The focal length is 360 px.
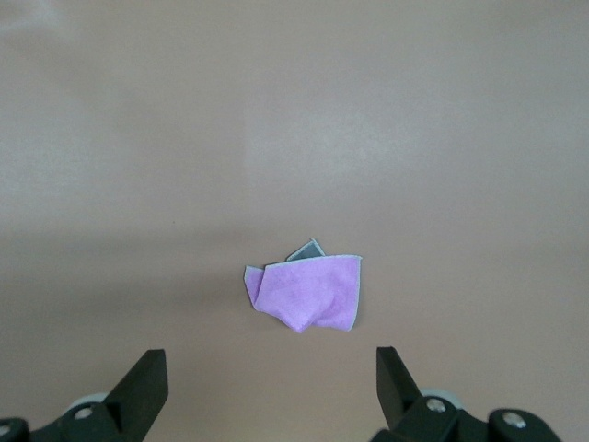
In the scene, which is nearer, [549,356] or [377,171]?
[377,171]

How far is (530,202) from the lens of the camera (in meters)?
0.626

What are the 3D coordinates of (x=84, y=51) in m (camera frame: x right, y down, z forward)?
(-0.344, -0.278, 0.572)

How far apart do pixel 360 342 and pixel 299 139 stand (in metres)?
0.376

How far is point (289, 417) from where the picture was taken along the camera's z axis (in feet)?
2.149

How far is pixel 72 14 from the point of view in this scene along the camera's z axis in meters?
0.565

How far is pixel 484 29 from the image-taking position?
1.942 feet

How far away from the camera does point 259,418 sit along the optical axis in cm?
65.3

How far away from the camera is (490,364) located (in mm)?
658

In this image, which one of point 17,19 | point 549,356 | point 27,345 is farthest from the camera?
point 549,356

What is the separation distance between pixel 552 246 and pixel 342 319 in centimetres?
40.2

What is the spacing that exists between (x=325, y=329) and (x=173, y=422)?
12.87 inches

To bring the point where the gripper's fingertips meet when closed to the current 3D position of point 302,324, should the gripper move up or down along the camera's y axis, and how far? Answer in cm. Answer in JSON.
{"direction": "down", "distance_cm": 10.9}

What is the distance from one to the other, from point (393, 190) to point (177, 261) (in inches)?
15.50

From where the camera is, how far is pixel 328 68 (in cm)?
58.9

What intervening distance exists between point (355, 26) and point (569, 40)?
0.365 m

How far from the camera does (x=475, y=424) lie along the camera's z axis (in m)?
0.102

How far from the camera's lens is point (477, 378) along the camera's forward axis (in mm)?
660

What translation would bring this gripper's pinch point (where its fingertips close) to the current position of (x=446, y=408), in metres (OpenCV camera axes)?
(0.054, -0.006, -0.063)

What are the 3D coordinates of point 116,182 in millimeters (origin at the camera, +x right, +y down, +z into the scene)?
(-303, -67, 596)

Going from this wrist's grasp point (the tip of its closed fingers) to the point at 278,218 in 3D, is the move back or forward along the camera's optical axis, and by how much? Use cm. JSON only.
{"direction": "forward", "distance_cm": 45.0}

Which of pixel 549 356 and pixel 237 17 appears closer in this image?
pixel 237 17

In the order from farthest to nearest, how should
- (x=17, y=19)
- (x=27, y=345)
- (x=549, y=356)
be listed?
1. (x=549, y=356)
2. (x=27, y=345)
3. (x=17, y=19)

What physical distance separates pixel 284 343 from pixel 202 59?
507 mm

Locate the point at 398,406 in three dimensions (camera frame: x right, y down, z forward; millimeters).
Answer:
(33, 61, 117)

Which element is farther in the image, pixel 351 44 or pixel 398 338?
pixel 398 338

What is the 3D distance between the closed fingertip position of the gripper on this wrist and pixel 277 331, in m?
0.493
